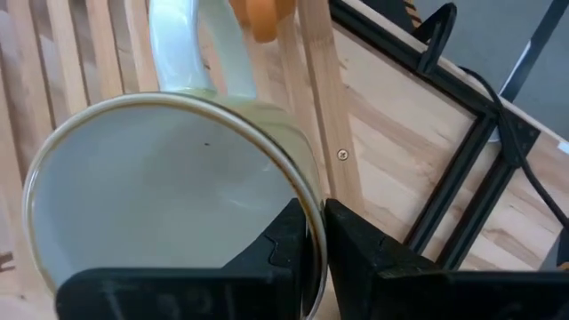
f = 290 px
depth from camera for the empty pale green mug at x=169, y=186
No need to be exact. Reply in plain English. From the look of it, the empty pale green mug at x=169, y=186 is 13 centimetres from the camera.
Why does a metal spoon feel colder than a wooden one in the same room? Metal conducts heat away from your hand faster than wood does.
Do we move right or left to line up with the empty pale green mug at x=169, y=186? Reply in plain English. To line up with the empty pale green mug at x=169, y=186, the gripper must shift left.
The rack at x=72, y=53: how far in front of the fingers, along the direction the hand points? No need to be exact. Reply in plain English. In the pointing direction, the distance still to close between the jaws and the rack at x=72, y=53 is 14 centimetres.
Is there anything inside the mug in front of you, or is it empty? It looks empty.
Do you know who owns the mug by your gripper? No, I can't tell who owns it just from looking at it.
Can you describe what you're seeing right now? I see a pale mug with a handle close to my black gripper, above a slatted wooden rack, with black metal bars and a dark cable off to the right.
